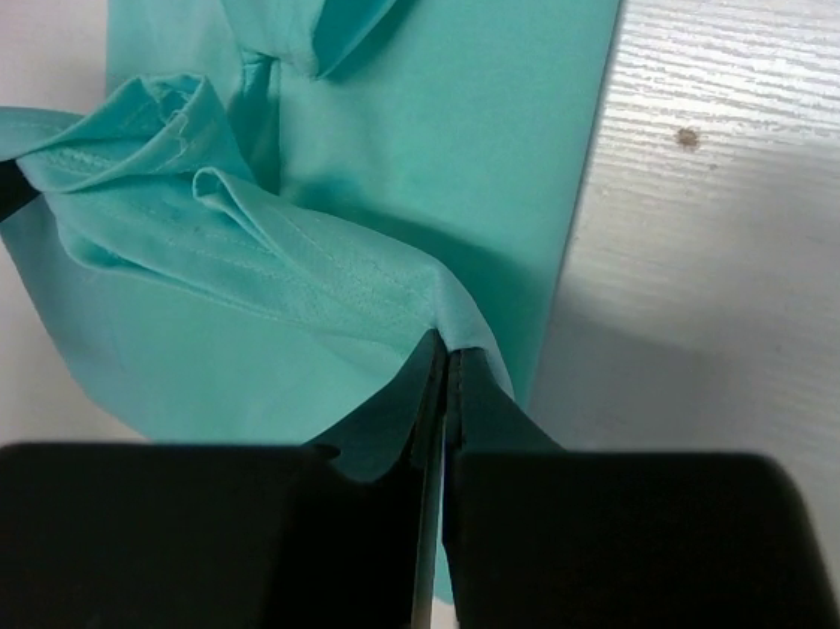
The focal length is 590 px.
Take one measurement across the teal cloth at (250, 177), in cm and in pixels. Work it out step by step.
Actual size ~ 17.6 cm
Opposite edges: (27, 177), (579, 177)
Apparent size = 579 - 27 = 552 px
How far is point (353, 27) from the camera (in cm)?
19.0
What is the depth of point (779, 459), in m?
0.172
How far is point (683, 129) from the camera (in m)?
0.168
